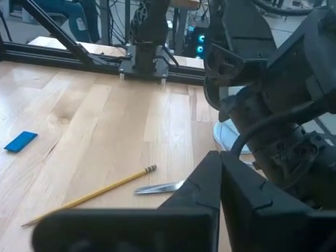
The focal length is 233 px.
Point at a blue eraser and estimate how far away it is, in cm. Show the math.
Position in the image: (21, 141)
Edge pixels: (9, 151), (31, 132)
Span in the image = √((31 − 9)² + (151 − 132)²) = 29 px
True span ≈ 4.6 cm
Distance from the camera = focal length × true span ÷ span in the image = 233 × 4.6 ÷ 29 = 37.0 cm
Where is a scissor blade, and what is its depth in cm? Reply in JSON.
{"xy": [159, 188], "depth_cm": 35.6}
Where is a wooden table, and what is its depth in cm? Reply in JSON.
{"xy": [75, 123], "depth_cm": 44.2}
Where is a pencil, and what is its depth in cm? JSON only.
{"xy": [89, 194], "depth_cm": 32.4}
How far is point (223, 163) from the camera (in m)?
0.091
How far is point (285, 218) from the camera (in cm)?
4.1
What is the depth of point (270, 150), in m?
0.213
